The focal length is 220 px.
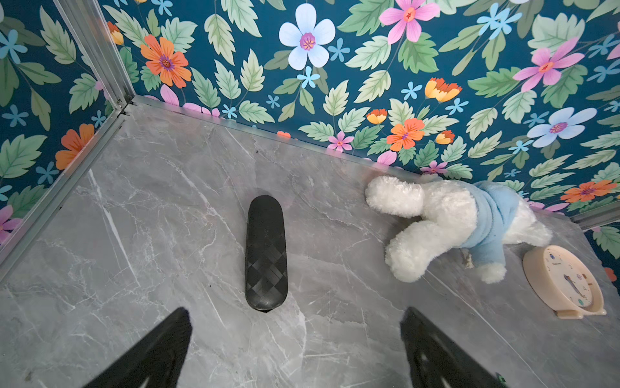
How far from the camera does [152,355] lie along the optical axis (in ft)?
0.231

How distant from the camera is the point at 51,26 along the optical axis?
30.7cm

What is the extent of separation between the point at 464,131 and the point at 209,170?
0.506 metres

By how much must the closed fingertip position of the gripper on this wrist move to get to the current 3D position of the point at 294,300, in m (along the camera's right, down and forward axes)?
(-0.008, 0.099, 0.232)

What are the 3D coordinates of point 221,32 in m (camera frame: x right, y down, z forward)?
(-0.124, -0.241, 0.342)

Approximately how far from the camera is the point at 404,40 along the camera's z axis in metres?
0.326

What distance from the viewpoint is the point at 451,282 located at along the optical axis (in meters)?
0.406

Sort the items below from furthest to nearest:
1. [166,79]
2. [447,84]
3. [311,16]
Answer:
[166,79]
[447,84]
[311,16]

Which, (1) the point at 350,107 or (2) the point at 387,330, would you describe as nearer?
(2) the point at 387,330

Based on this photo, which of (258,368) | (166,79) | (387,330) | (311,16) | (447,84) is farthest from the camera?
(166,79)

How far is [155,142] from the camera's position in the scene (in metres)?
0.403

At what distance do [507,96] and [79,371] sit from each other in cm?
70.9

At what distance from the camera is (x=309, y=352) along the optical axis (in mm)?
300

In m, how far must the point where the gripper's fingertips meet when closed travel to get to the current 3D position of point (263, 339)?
0.246

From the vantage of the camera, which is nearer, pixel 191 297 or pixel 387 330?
pixel 191 297

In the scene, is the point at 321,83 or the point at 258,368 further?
the point at 321,83

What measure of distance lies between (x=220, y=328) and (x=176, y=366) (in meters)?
0.238

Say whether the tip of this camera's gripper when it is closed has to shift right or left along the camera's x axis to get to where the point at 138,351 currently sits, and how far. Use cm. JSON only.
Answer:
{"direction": "left", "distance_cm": 5.2}

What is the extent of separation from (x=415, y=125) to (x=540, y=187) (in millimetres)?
397

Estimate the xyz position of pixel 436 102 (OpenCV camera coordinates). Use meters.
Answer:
(0.250, -0.157, 0.395)

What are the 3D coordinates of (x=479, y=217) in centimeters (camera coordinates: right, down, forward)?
(29.8, 3.5, 35.9)

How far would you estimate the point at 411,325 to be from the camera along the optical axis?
0.087 m

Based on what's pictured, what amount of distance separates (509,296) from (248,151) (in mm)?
581

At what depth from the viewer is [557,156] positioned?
46.0 centimetres

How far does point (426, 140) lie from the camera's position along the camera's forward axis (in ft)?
1.515

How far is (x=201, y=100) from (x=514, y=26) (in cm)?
52.0

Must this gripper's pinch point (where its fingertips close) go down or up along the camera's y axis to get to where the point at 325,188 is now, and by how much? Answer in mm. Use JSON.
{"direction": "up", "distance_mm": 62}
